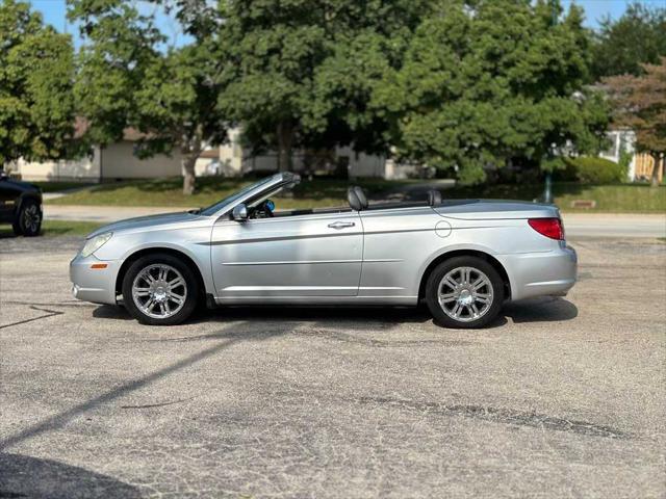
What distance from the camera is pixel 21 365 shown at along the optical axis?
22.4ft

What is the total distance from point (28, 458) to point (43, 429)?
52 cm

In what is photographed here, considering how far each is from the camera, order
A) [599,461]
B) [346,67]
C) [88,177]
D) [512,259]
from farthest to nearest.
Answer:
[88,177], [346,67], [512,259], [599,461]

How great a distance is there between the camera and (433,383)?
6.24 m

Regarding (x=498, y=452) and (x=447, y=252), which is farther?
(x=447, y=252)

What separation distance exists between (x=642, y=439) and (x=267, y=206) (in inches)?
190

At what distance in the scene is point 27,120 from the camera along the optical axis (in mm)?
36500

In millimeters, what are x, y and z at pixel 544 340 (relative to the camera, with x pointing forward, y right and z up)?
(7734, 1940, -834)

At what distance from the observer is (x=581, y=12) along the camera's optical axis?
1282 inches

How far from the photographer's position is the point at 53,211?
30.4 m

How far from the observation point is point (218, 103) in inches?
1289

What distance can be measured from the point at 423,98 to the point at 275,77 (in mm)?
5519

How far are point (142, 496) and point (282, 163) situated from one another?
3269cm

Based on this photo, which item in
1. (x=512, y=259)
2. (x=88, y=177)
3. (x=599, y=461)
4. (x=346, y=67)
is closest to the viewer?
(x=599, y=461)

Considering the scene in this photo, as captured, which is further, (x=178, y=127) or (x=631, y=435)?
(x=178, y=127)

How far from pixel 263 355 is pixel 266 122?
29929mm

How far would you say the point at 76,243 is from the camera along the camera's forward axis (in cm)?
1691

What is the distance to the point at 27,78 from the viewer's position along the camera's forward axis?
36031 millimetres

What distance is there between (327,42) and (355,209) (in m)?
24.9

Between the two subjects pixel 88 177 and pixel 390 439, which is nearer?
pixel 390 439

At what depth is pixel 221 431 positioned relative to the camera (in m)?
5.18

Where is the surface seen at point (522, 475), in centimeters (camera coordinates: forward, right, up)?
(447, 101, -120)

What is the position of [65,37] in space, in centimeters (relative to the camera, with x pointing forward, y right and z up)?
(3675, -1166, 922)
